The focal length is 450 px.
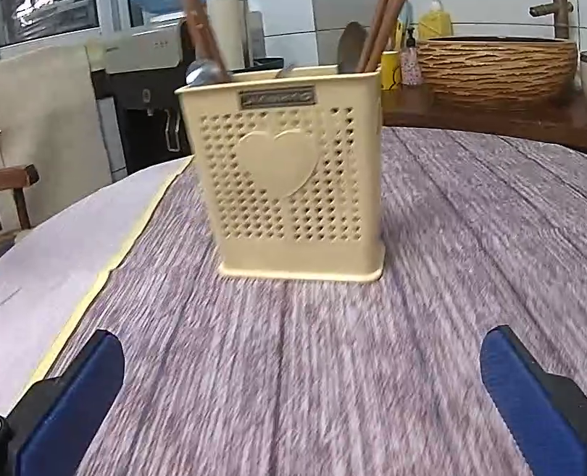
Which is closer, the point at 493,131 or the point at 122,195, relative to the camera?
the point at 122,195

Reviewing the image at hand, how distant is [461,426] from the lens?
20.0 centimetres

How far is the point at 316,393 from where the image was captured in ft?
0.779

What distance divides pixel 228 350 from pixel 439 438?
142 millimetres

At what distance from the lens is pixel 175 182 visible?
1.921 ft

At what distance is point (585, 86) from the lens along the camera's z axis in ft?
2.272

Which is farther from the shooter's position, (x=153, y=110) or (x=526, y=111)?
(x=153, y=110)

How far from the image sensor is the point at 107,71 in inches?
40.37

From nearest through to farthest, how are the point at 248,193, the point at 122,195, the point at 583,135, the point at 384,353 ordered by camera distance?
the point at 384,353, the point at 248,193, the point at 122,195, the point at 583,135

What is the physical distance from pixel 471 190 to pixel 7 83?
1.005 m

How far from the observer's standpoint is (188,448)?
208mm

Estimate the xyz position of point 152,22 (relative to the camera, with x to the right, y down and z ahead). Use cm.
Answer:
(-35.1, -52.5, 96.8)

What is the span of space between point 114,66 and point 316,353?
1002mm

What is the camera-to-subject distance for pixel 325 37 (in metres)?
1.006

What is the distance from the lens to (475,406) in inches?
8.27

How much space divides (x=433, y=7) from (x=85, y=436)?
1300 millimetres

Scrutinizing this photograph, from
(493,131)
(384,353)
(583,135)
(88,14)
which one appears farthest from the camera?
(88,14)

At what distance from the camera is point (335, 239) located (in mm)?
324

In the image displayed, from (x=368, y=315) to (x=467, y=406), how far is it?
102 millimetres

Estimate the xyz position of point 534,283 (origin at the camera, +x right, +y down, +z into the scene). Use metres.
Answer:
(0.179, 0.037, 0.297)

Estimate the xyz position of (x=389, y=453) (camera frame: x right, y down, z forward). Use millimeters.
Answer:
(46, 105, 195)

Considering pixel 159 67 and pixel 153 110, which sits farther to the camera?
pixel 153 110

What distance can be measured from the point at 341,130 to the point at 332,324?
0.128 m
